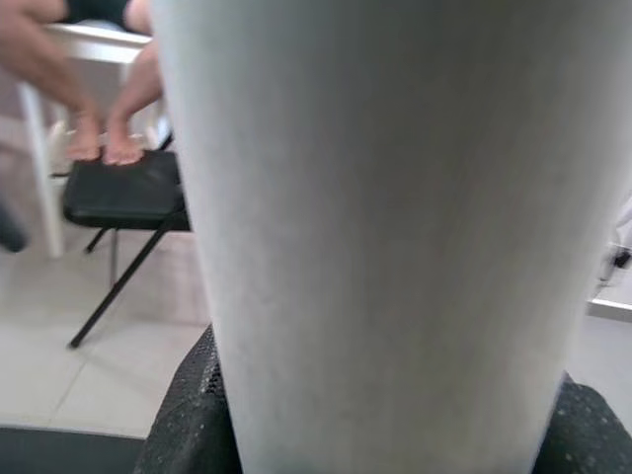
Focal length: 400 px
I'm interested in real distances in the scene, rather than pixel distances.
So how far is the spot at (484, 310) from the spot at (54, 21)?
Roughly 46.2 in.
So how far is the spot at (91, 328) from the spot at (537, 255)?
Roughly 44.7 in.
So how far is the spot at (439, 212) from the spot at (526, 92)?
Roughly 0.6 in.
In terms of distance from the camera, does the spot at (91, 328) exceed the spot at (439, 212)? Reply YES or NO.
YES.
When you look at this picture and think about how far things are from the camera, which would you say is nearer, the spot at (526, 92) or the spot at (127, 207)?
The spot at (526, 92).
